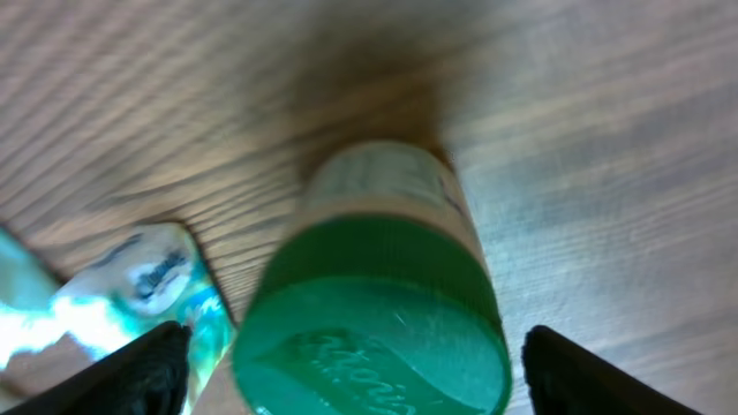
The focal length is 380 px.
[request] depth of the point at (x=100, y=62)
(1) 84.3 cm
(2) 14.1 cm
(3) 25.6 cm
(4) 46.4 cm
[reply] (2)
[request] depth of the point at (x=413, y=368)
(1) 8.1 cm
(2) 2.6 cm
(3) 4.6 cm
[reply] (1)
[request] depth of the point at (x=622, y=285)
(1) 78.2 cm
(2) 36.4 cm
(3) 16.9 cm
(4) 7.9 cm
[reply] (3)
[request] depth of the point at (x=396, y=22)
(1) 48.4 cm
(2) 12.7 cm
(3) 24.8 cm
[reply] (2)
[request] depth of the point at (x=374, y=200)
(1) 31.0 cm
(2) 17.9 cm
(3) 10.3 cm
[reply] (3)
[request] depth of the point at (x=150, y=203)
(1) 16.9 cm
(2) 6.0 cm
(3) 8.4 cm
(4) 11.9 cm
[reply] (1)
